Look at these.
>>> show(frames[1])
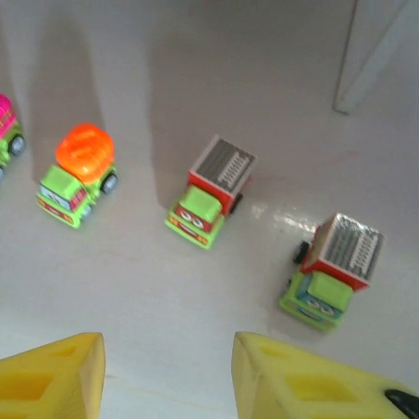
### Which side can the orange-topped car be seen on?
Left.

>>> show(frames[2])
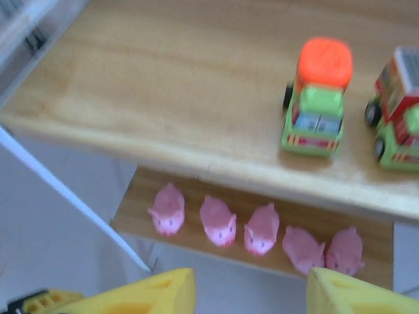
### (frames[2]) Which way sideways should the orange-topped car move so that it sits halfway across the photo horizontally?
Left.

